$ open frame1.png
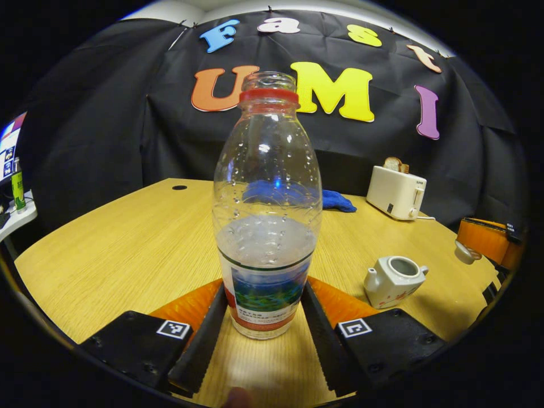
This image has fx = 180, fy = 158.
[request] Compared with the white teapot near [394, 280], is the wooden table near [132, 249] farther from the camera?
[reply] yes
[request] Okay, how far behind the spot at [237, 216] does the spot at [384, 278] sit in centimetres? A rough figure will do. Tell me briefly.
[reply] 6 cm behind.
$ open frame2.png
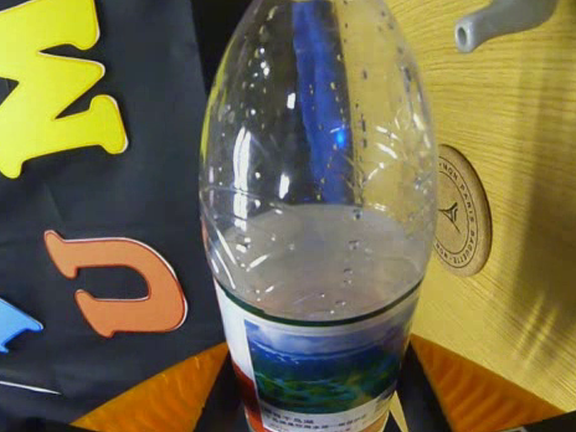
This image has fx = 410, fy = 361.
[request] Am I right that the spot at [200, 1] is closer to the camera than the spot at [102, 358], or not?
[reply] yes
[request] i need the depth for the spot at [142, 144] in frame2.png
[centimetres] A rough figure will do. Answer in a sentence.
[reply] That's 55 cm.
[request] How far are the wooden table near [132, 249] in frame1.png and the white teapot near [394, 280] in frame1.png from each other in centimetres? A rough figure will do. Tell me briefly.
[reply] About 35 cm.
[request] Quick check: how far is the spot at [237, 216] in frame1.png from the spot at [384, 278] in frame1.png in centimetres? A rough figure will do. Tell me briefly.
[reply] Just about 16 cm.
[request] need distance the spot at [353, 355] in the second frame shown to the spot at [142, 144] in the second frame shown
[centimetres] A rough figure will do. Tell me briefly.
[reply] Somewhere around 54 cm.
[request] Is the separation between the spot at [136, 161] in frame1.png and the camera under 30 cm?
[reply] no
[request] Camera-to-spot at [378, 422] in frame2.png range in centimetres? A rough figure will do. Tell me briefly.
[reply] Approximately 11 cm.
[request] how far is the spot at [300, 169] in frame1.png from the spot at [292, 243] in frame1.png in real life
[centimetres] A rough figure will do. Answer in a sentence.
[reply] That's roughly 4 cm.
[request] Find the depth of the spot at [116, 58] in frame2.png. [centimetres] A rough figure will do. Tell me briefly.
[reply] Close to 47 cm.
